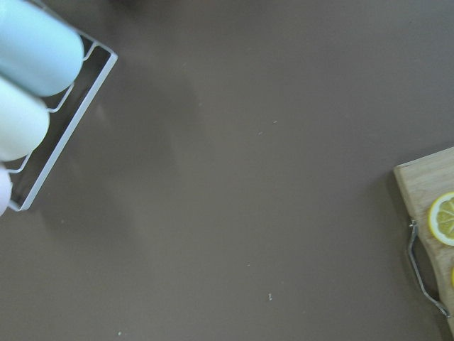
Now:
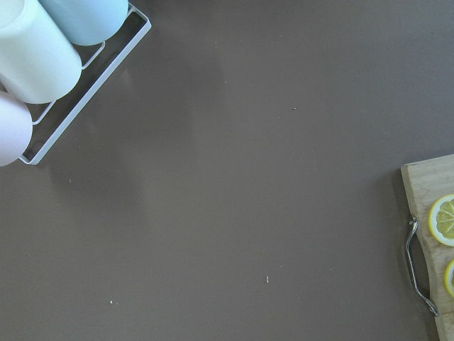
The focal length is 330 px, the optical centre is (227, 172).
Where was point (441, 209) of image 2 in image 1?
[441, 209]
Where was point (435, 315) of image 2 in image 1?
[447, 316]
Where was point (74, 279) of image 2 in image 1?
[79, 318]
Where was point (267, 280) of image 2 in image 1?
[269, 298]
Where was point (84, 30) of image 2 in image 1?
[41, 83]
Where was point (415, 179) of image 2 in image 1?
[409, 181]
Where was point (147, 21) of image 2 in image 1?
[112, 53]
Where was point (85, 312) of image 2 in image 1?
out of view
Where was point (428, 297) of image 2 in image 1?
[437, 299]
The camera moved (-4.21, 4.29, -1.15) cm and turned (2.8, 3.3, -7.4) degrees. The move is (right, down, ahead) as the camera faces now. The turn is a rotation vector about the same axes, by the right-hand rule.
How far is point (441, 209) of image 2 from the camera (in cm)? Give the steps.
Match in image 1: (441, 209)
Lens distortion: small
With the camera's turn undone = (441, 209) rotated by (-2.8, -3.3, 7.4) degrees = (409, 249)
Parallax in y = 249 − 209 = 40 px
Pixels from centre = 249 − 172 = 77 px
Depth = (focal length × move down − pixels from centre × move ahead) ÷ parallax = (330 × 4.29 − 77 × (-1.15)) ÷ 40 = (1415.7 − (-88.55)) ÷ 40 = 1504.25 ÷ 40 = 37.6 cm
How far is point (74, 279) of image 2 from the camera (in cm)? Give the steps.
Match in image 1: (79, 318)
Lens distortion: small
With the camera's turn undone = (79, 318) rotated by (-2.8, -3.3, 7.4) degrees = (32, 320)
Parallax in x = 32 − 74 = -42 px
Pixels from centre = 32 − 227 = -195 px
Depth = (focal length × move right − pixels from centre × move ahead) ÷ parallax = (330 × (-4.21) − (-195) × (-1.15)) ÷ (-42) = (-1389.3 − 224.25) ÷ (-42) = -1613.55 ÷ (-42) = 38.4 cm
